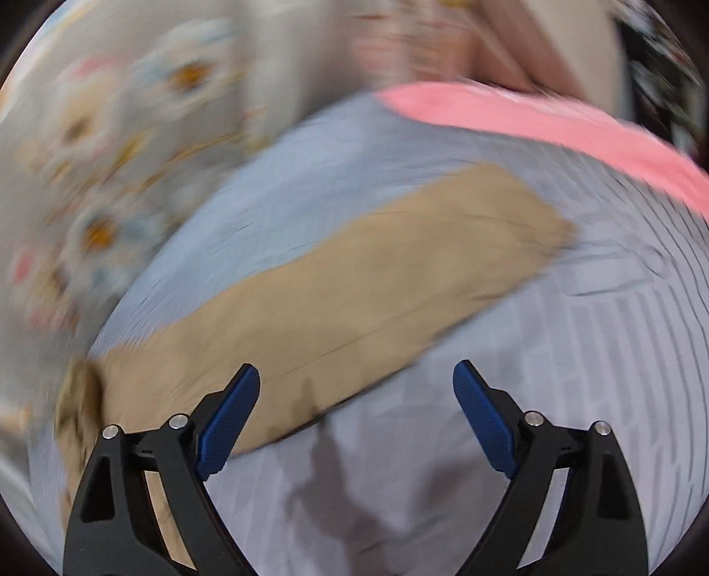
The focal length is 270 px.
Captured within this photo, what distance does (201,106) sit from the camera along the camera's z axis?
30.2 cm

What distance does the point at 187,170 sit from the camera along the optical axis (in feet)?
1.16

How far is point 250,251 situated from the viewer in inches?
15.03

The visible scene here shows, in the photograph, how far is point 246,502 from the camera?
0.16 meters

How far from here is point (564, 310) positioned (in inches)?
6.10

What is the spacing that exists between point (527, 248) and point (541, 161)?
0.540 ft

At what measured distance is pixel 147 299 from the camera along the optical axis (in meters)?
0.41

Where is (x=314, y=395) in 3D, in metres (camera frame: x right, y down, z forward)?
(-0.030, 0.083, 0.198)

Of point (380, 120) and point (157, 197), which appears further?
point (380, 120)

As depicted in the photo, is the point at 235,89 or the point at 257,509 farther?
the point at 235,89

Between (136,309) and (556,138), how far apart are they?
781 millimetres

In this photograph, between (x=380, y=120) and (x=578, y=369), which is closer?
(x=578, y=369)

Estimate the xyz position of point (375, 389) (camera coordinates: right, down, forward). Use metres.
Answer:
(0.016, 0.074, 0.190)

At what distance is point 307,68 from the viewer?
1.113 feet

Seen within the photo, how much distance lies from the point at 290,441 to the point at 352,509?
77mm

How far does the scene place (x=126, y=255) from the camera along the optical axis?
354 mm

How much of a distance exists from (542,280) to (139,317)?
1.933 ft

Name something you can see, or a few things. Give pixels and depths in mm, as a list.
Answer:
- pink blanket (553, 124): 292 mm
- sheet (531, 377): 143 mm
